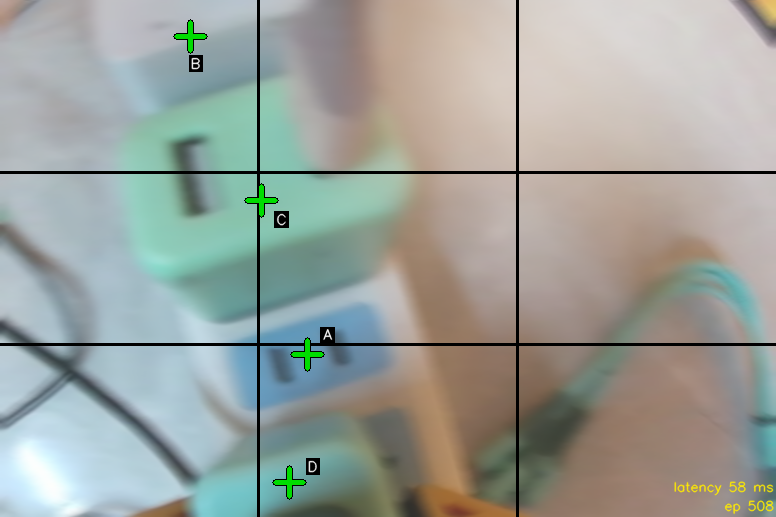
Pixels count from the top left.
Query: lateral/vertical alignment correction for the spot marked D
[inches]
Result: left by 0.3, up by 1.2
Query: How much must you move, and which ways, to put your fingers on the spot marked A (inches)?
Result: left by 0.2, up by 1.1, forward by 0.4
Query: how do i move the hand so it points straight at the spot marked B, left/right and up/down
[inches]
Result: left by 0.9, up by 3.2
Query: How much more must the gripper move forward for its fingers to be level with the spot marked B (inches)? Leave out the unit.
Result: 0.8
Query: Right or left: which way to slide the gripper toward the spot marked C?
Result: left
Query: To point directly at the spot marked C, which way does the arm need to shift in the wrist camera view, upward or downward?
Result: up
